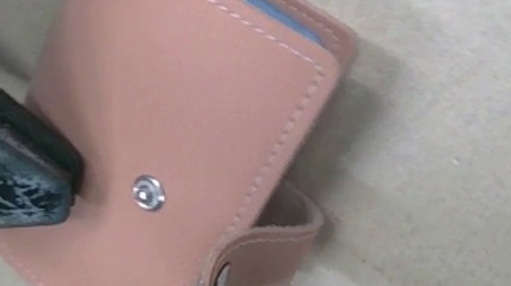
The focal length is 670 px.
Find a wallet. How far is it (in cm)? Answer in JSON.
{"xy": [194, 62], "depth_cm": 14.8}
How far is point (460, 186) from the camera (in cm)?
15.4
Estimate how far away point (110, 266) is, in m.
0.17
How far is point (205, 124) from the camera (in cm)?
15.1
